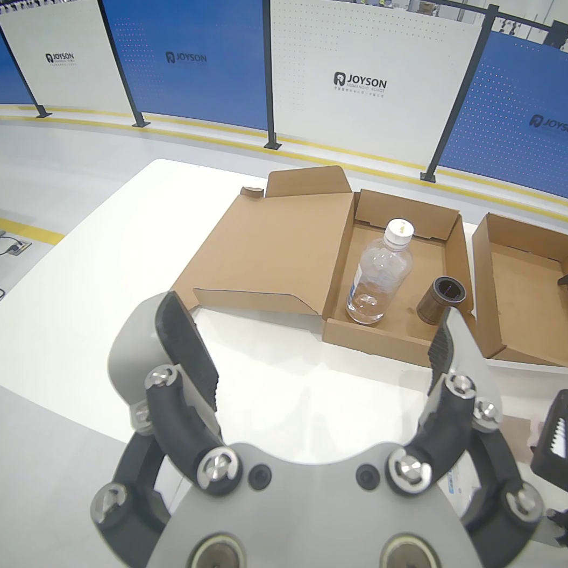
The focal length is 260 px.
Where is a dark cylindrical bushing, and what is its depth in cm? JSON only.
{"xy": [446, 292], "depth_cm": 40.0}
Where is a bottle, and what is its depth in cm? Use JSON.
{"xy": [384, 265], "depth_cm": 31.7}
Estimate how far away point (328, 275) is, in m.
0.395
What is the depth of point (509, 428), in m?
0.341
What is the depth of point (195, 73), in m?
2.090
